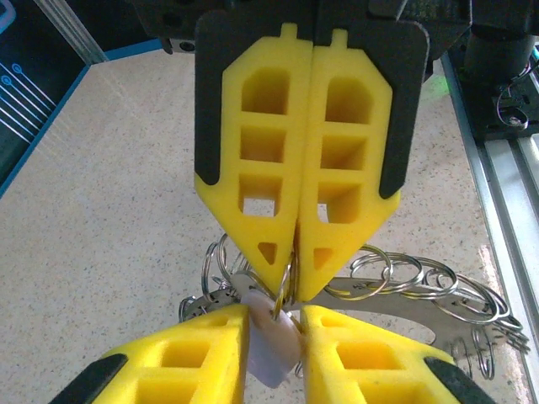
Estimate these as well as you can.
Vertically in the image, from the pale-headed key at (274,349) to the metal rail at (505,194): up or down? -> up
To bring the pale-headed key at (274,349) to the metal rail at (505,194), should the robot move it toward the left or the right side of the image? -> right
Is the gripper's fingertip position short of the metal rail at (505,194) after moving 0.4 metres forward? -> No.
